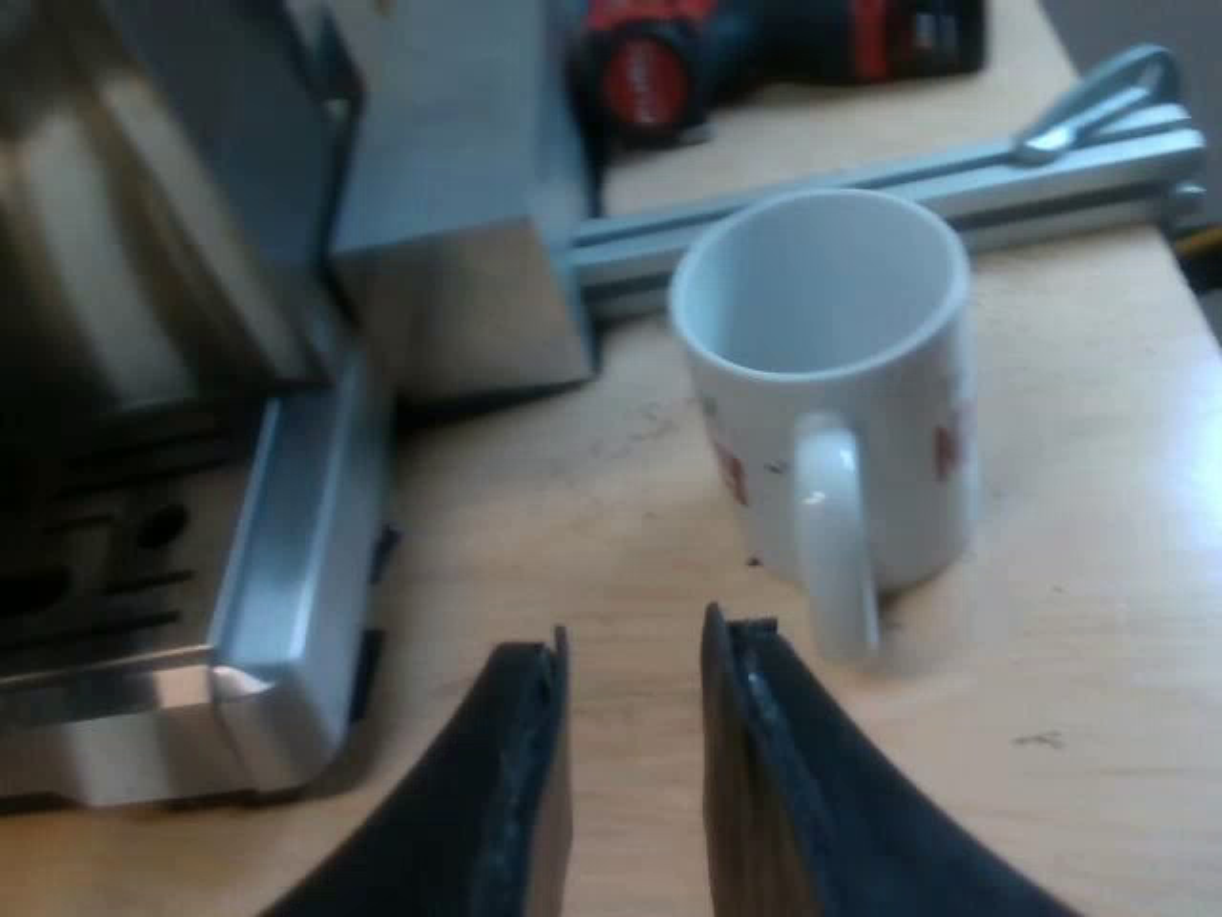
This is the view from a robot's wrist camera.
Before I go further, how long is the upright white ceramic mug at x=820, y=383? Maybe 12.3 centimetres.
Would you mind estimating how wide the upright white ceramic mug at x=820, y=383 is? My estimate is 7.5 centimetres.
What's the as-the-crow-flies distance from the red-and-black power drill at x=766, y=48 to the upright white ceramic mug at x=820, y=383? It comes to 30.8 centimetres.
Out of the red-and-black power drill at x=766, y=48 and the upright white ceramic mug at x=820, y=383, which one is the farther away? It would be the red-and-black power drill.
